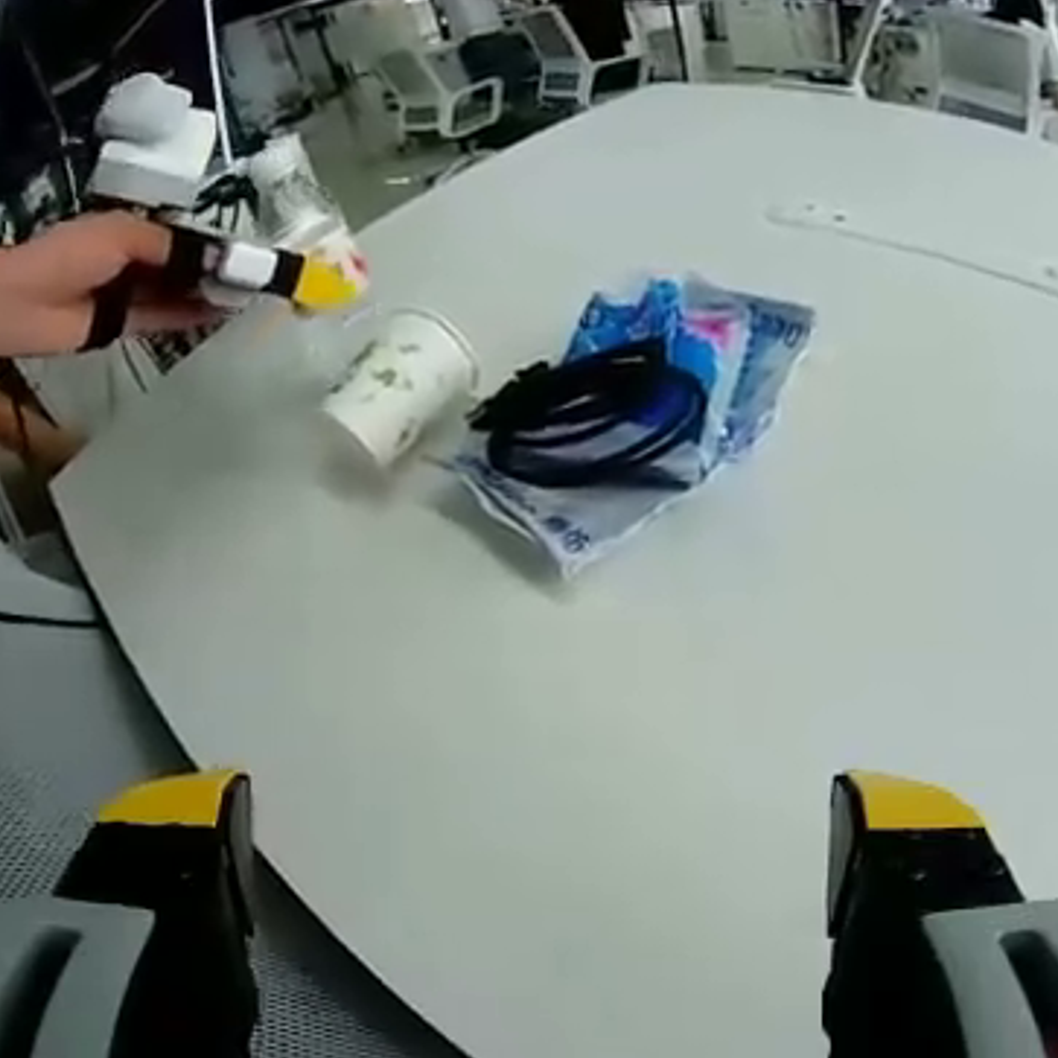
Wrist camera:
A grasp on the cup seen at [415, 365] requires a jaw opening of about 6 centimetres.
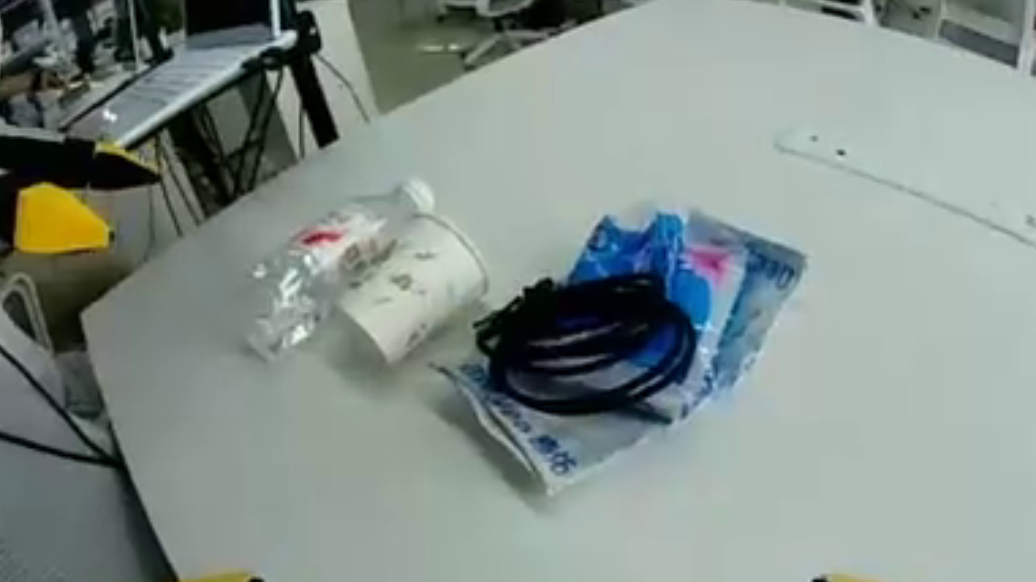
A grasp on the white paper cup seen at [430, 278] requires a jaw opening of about 5 centimetres.
